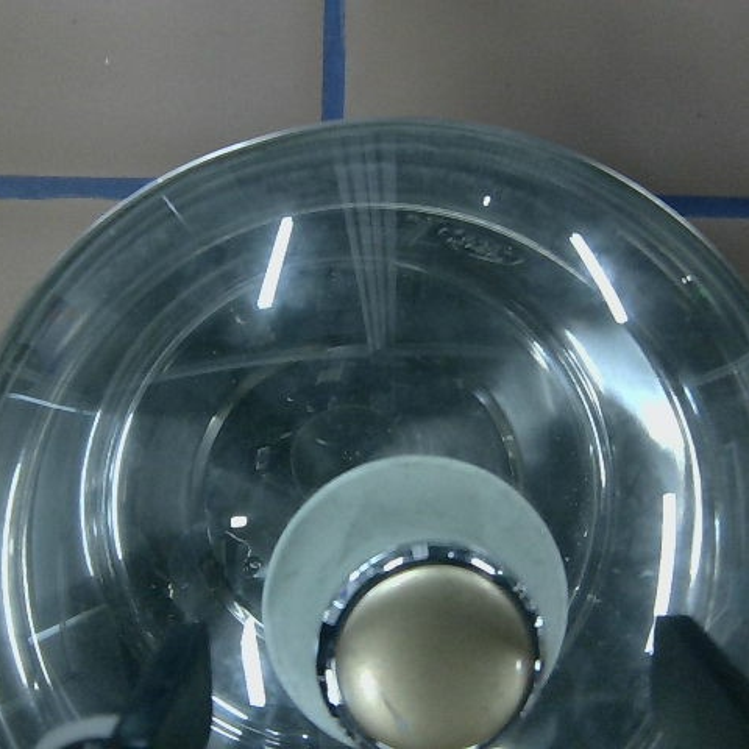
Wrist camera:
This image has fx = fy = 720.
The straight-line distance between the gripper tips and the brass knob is 0.02 m.
